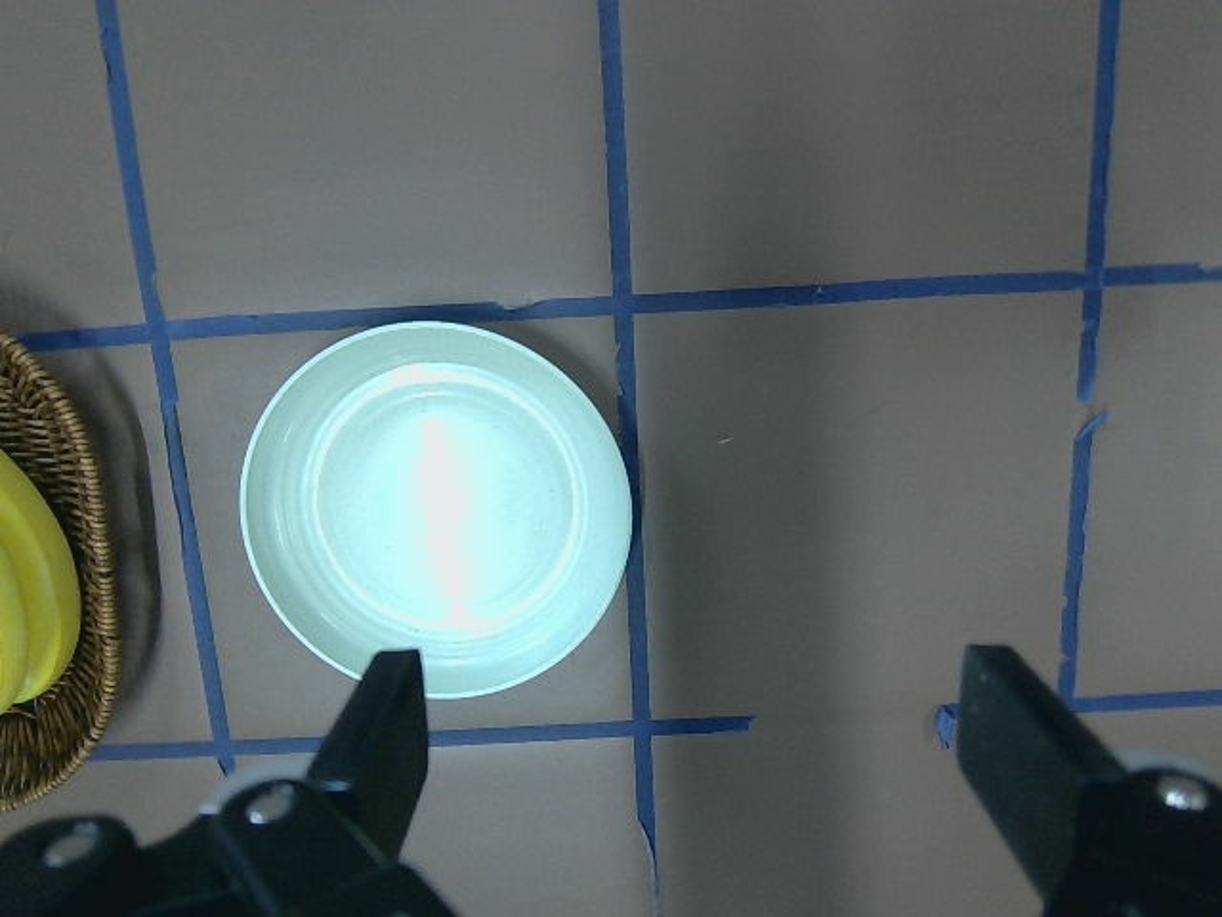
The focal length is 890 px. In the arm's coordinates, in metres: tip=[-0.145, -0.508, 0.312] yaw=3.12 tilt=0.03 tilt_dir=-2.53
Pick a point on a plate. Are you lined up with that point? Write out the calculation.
Plate: at (434, 497)
Spot straight below the gripper: (649, 415)
Gap right in the picture ≈ -0.114 m
Gap up in the picture ≈ -0.040 m
Picture right, in the arm's axes = (cos(yaw), sin(yaw)) = (cos(3.12), sin(3.12)) = (-1.000, 0.022)
Picture up, in the arm's axes = (-sin(yaw), cos(yaw)) = (-0.022, -1.000)
Move = gap right × picture right + gap up × picture up = -0.114 × (-1.000, 0.022) + (-0.040) × (-0.022, -1.000) = (0.115, 0.037) m
Target = tip + move = (-0.145, -0.508) + (0.115, 0.037) = (-0.030, -0.471) m
Length of the move = √(0.115² + 0.037²) = 0.121 m
Lined up (within 0.02 m)? 0.121 ≥ 0.02, so no
